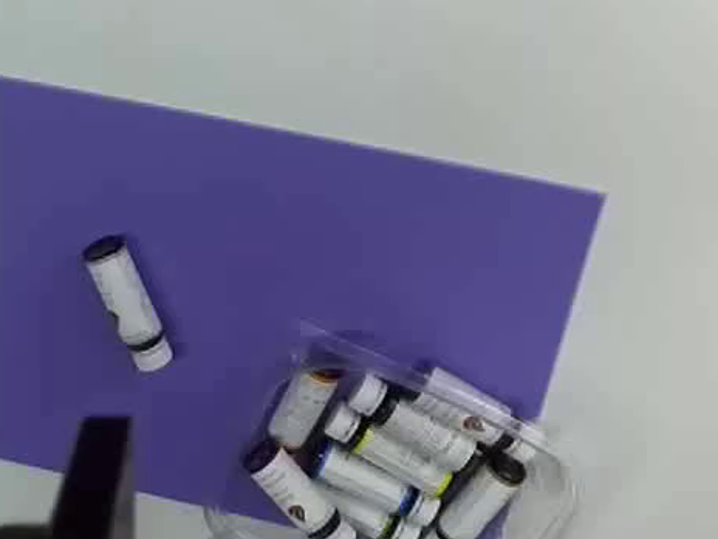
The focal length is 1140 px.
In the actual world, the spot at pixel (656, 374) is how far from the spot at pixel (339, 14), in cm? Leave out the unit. 26.5
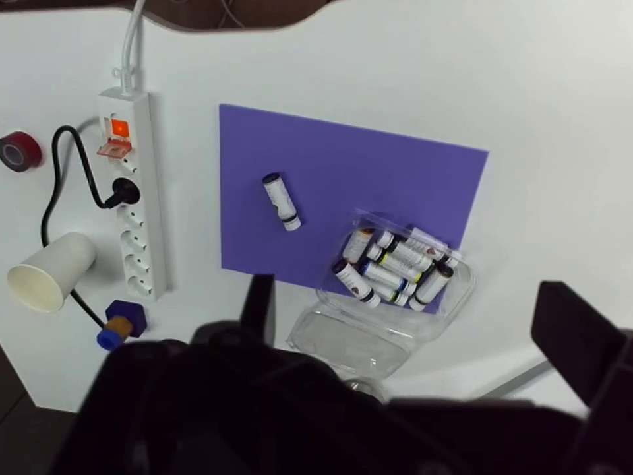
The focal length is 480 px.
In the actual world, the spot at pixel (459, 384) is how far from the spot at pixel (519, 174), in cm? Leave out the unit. 38.4
